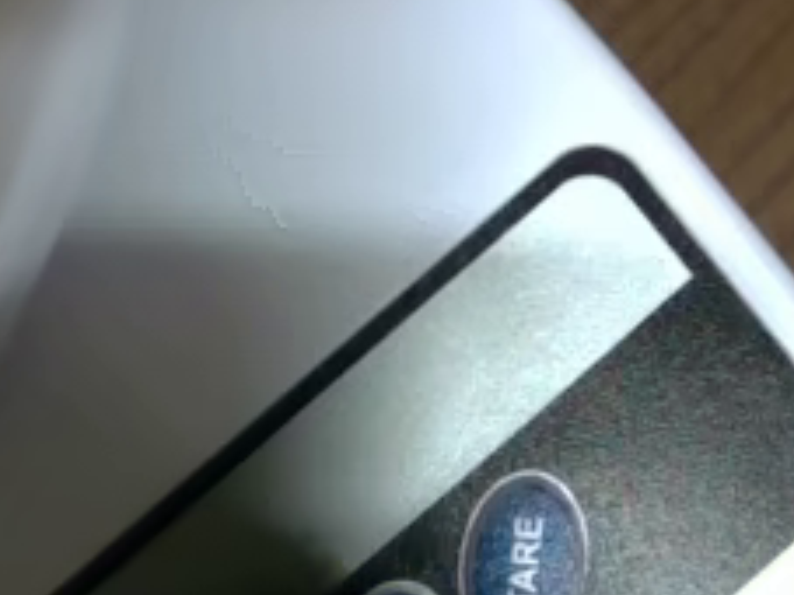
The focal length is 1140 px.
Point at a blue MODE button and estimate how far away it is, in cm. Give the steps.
Position in the image: (522, 561)
Endpoints: (463, 563), (589, 563)
Span in the image = 589 - 463 = 126 px
Real span ≈ 1.1 cm
Distance from the camera = focal length · real span / span in the image = 1140 · 1.1 / 126 = 10.0 cm
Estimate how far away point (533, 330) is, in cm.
9.6
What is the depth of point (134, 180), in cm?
9.4
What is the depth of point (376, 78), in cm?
9.5
